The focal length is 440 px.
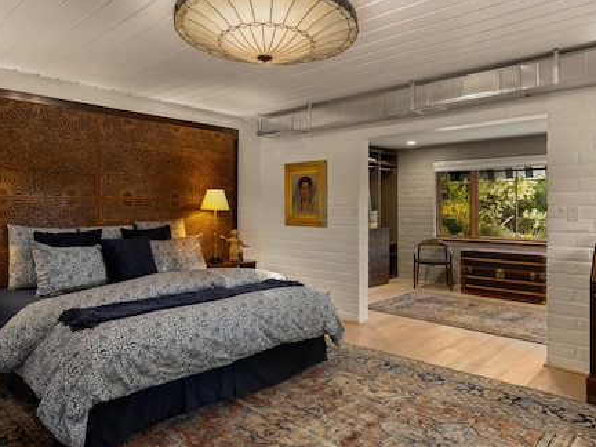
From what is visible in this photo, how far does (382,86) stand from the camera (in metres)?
4.23

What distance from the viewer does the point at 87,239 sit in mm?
3766

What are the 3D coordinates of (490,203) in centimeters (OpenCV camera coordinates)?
(303, -33, 707)

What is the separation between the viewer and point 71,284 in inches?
128

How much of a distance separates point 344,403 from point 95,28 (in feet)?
9.57

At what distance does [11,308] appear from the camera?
2.96m

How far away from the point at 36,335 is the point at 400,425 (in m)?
2.19

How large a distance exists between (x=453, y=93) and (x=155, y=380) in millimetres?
3216

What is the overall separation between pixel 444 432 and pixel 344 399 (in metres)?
0.66

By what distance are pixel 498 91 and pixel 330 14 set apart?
2.02 meters

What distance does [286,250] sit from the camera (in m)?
5.65

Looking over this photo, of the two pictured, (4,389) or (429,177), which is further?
(429,177)

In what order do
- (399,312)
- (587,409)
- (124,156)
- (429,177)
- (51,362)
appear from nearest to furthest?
(51,362), (587,409), (124,156), (399,312), (429,177)

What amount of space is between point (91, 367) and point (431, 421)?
6.35ft

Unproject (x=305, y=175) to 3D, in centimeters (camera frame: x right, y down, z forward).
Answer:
(9, -59, 538)

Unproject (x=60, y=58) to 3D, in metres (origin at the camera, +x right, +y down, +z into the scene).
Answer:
(-1.88, -1.30, 3.34)

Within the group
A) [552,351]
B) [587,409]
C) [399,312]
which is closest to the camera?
[587,409]

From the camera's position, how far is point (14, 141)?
3683 mm

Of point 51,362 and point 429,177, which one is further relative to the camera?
point 429,177

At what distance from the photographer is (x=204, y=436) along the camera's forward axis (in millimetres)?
2481

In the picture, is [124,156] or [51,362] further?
[124,156]

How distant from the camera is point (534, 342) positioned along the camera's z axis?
4.29 metres

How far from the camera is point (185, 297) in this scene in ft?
9.84
